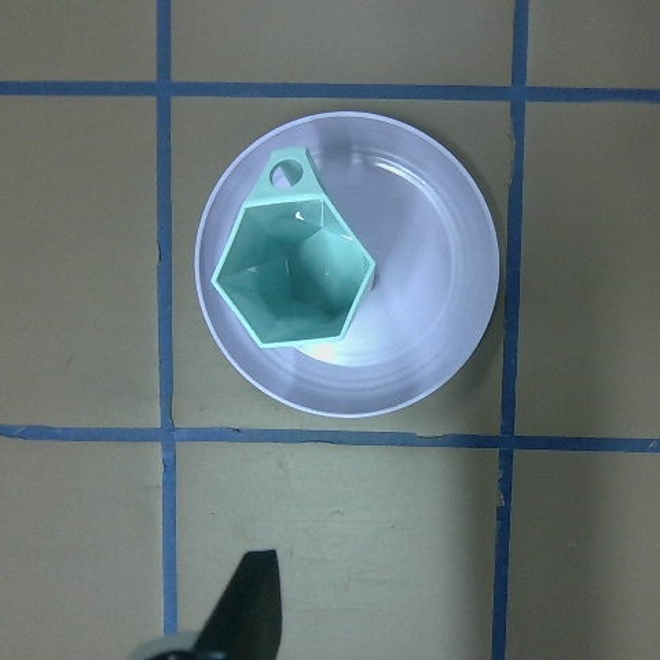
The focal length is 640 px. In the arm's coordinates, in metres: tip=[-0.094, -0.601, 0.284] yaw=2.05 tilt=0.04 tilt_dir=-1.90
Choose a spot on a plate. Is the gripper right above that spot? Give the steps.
Plate: pixel (432, 289)
Going straight down, the gripper lands at: (448, 380)
Error right in the image: about -0.011 m
Error up in the image: about 0.064 m
Image right, in the arm's axes = (cos(yaw), sin(yaw)) = (cos(2.05), sin(2.05)) = (-0.461, 0.887)
Image up, in the arm's axes = (-sin(yaw), cos(yaw)) = (-0.887, -0.461)
Move = error right * image right + error up * image up = -0.011 * (-0.461, 0.887) + 0.064 * (-0.887, -0.461) = (-0.052, -0.039) m
Target = tip + move = (-0.094, -0.601) + (-0.052, -0.039) = (-0.146, -0.640) m
Distance to move = sqrt((-0.052)^2 + (-0.039)^2) = 0.065 m
Lined up (within 0.02 m)? 0.065 >= 0.02, so no
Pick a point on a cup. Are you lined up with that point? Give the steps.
Cup: pixel (292, 270)
Going straight down, the gripper lands at: (448, 380)
Error right in the image: about -0.108 m
Error up in the image: about 0.079 m
Image right, in the arm's axes = (cos(yaw), sin(yaw)) = (cos(2.05), sin(2.05)) = (-0.461, 0.887)
Image up, in the arm's axes = (-sin(yaw), cos(yaw)) = (-0.887, -0.461)
Move = error right * image right + error up * image up = -0.108 * (-0.461, 0.887) + 0.079 * (-0.887, -0.461) = (-0.020, -0.132) m
Target = tip + move = (-0.094, -0.601) + (-0.020, -0.132) = (-0.114, -0.733) m
Distance to move = sqrt((-0.020)^2 + (-0.132)^2) = 0.134 m
Lined up (within 0.02 m)? 0.134 >= 0.02, so no
